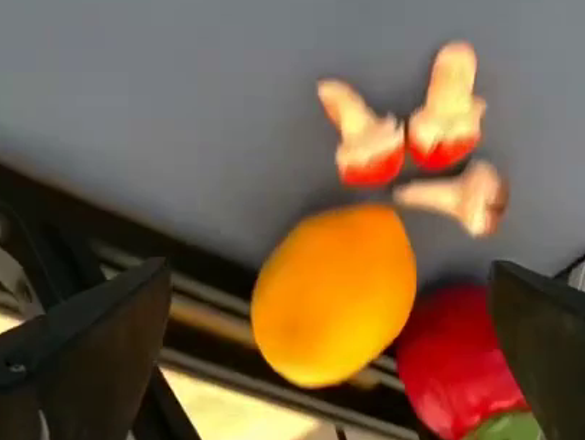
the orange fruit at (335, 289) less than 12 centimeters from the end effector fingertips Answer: yes
